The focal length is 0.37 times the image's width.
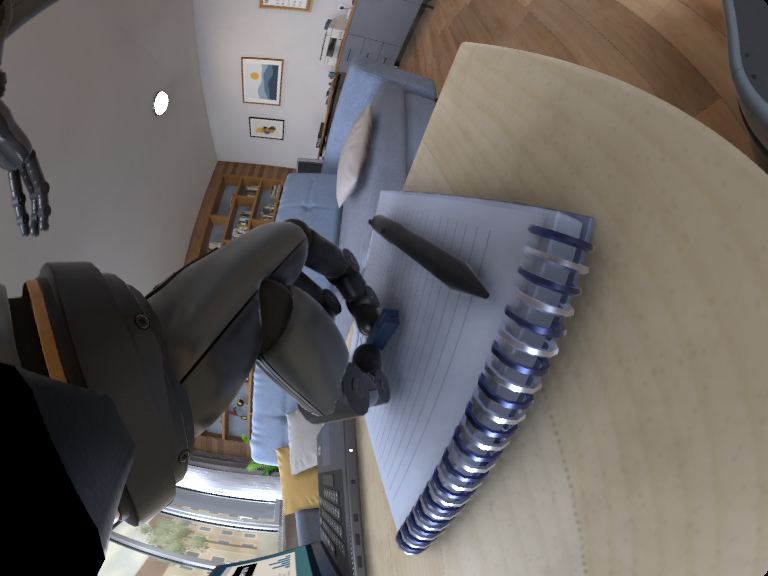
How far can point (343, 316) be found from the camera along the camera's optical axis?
1.300 m

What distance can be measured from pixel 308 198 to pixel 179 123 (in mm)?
2829

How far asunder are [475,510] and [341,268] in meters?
0.137

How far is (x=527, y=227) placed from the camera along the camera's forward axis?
67 millimetres

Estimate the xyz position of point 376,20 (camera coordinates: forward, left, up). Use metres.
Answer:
(1.977, 0.074, 2.653)

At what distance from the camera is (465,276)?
8.0 cm

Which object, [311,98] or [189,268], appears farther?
[311,98]

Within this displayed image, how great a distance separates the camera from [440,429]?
0.314 ft

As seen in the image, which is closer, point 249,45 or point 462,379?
point 462,379

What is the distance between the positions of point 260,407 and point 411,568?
1593mm

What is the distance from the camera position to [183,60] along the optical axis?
2.120 meters

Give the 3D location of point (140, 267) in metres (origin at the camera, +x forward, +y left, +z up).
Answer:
(2.565, 2.908, 0.245)

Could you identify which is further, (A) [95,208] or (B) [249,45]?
(B) [249,45]

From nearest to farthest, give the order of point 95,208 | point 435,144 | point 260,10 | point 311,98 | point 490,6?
1. point 435,144
2. point 490,6
3. point 95,208
4. point 260,10
5. point 311,98

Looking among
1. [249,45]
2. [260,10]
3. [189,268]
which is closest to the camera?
[189,268]

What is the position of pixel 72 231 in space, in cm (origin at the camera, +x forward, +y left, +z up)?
(129.6, 251.1, 45.5)

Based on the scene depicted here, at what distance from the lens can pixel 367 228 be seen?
3.376ft

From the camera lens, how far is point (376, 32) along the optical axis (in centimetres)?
211.9

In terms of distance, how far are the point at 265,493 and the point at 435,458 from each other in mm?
3442

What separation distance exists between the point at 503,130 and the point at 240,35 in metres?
4.188

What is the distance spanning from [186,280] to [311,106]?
4571 mm

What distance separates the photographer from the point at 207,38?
2.172m

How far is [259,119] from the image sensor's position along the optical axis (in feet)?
12.248
